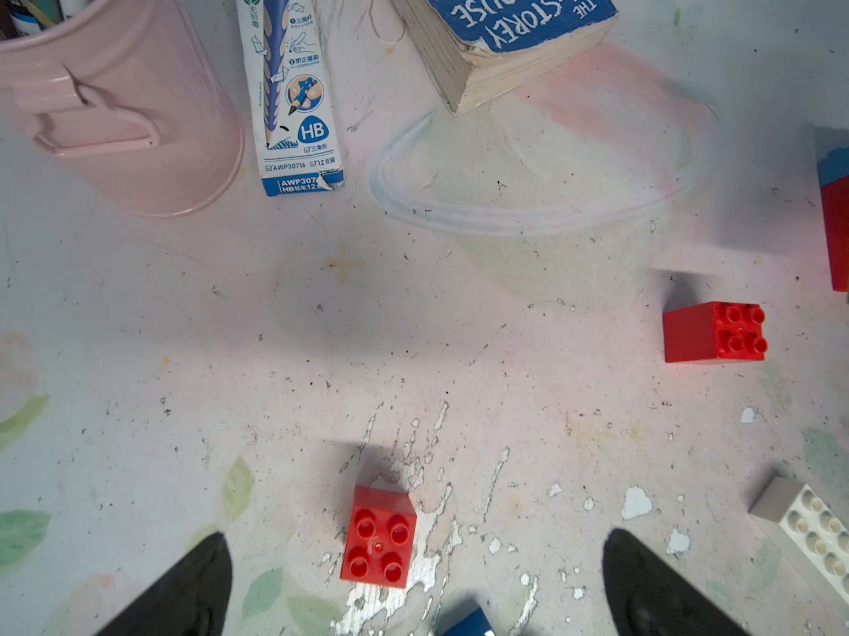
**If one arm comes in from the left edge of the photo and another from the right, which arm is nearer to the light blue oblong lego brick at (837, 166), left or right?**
right

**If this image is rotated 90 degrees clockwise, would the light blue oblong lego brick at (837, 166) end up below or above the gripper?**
below

